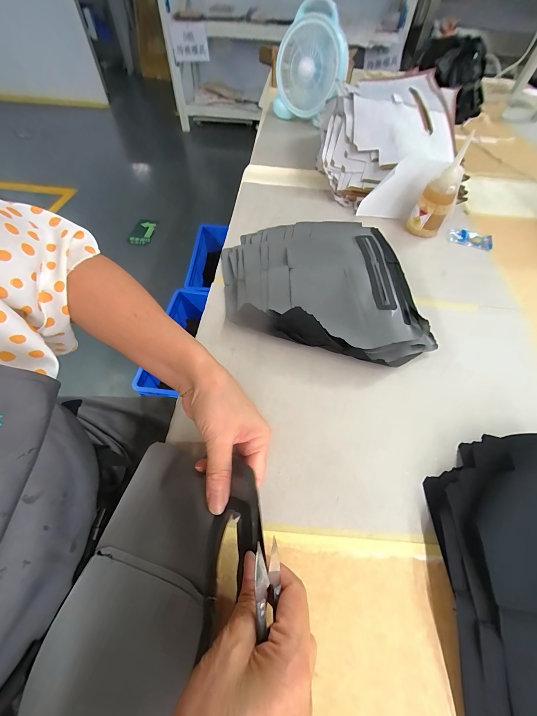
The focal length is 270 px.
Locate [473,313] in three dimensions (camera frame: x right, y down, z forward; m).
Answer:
(0.348, -0.076, 0.465)

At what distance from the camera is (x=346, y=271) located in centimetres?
41.4

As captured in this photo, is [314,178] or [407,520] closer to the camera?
[407,520]

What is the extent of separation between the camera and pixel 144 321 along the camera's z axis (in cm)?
26.9

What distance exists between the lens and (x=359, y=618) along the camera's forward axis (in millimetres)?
239

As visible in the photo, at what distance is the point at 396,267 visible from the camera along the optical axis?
0.431 metres

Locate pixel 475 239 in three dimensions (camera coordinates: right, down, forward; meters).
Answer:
(0.428, -0.244, 0.564)

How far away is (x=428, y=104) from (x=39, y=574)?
1.014 meters

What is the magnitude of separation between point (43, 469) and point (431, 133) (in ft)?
2.909

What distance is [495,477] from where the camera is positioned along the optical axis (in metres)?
0.273

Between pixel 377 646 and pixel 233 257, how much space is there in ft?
1.728

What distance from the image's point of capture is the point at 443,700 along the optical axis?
0.697ft

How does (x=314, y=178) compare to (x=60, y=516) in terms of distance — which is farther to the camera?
(x=314, y=178)

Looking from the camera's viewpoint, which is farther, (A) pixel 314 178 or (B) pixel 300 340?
(A) pixel 314 178

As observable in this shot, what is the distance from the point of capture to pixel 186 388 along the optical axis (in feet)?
0.856

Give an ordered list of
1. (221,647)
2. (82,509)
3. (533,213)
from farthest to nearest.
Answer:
(533,213), (82,509), (221,647)

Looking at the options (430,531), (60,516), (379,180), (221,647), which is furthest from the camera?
(379,180)

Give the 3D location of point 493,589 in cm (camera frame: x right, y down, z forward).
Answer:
(19.2, 19.7, 23.2)

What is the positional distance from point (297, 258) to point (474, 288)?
12.70 inches

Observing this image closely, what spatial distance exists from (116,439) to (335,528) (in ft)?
1.020

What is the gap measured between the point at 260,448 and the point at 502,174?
0.950 meters

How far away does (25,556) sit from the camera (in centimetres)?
19.1

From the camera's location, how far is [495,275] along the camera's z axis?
498mm
